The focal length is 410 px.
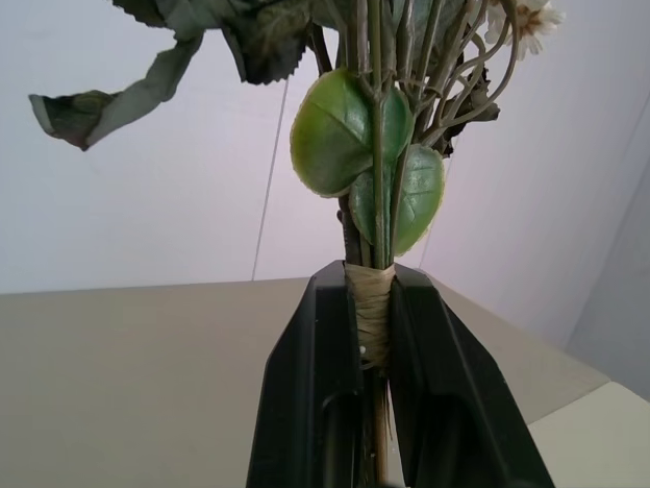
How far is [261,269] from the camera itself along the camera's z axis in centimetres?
65.7

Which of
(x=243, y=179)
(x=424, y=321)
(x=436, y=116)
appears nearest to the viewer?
(x=424, y=321)

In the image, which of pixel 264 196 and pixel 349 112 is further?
pixel 264 196

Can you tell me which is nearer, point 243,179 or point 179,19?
point 179,19

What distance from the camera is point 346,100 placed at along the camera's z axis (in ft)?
0.263

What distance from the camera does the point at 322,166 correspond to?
83 millimetres

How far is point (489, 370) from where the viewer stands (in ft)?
0.216

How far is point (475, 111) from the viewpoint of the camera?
104 millimetres

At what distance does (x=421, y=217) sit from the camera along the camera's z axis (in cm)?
8.8

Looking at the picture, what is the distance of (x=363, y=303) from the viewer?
86mm

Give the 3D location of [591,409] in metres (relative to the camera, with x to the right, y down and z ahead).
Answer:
(0.350, 0.218, 0.530)

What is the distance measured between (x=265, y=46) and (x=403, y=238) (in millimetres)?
52

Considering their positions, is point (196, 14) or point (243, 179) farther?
point (243, 179)

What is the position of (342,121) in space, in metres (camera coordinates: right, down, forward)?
(0.003, -0.024, 0.080)

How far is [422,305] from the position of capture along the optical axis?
0.256 feet

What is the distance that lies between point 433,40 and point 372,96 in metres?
0.022

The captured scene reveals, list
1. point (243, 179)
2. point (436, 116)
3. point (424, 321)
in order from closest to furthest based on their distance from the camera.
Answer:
point (424, 321) → point (436, 116) → point (243, 179)

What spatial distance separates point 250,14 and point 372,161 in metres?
0.041

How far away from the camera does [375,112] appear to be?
80 millimetres

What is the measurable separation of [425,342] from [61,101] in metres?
0.085

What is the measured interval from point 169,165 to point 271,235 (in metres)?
0.194

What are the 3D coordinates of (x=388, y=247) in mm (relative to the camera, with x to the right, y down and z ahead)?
(13, 1, 85)
